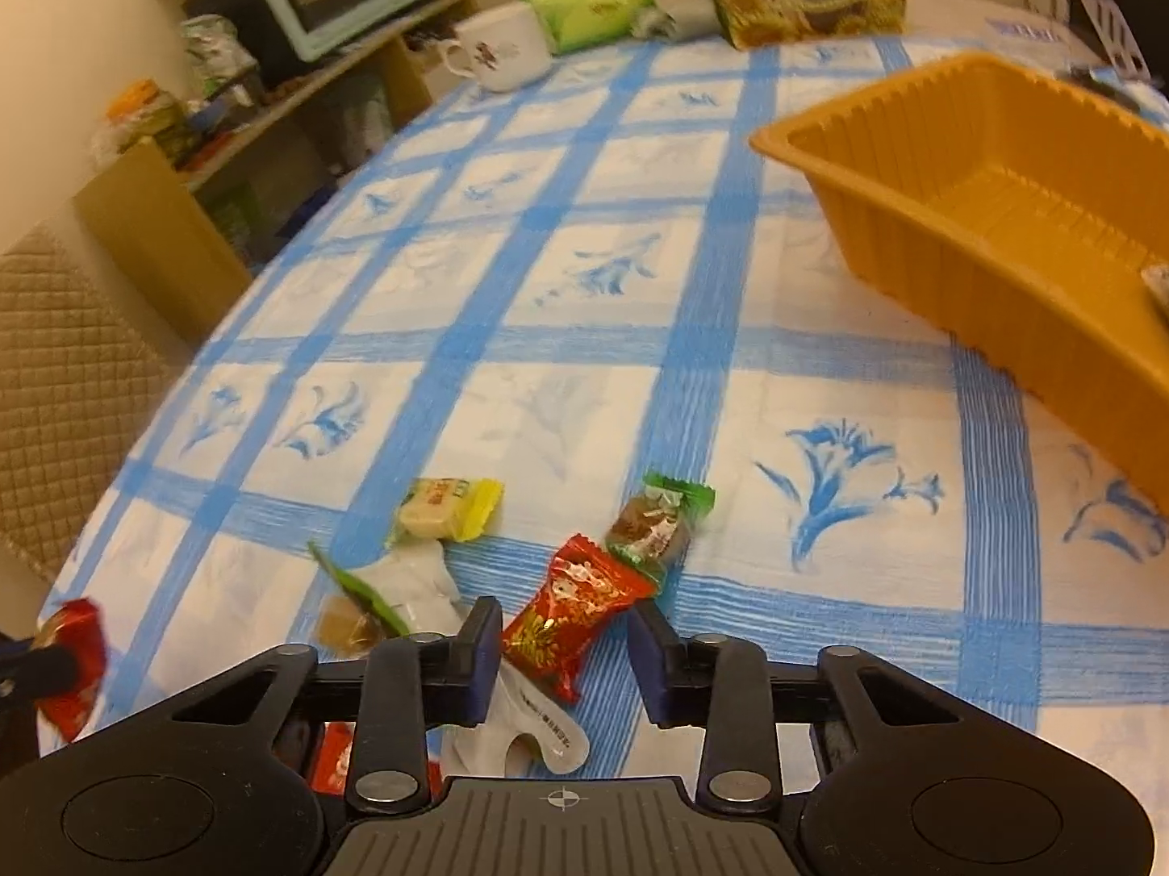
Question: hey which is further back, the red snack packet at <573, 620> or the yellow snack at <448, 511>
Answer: the yellow snack

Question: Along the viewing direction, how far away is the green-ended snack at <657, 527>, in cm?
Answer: roughly 18.5 cm

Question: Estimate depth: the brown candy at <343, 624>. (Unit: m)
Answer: roughly 0.205 m

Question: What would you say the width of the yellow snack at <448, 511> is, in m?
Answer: roughly 0.024 m

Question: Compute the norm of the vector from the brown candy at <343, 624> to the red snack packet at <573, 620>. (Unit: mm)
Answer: roughly 91 mm

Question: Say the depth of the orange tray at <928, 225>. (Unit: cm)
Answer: roughly 15.2 cm

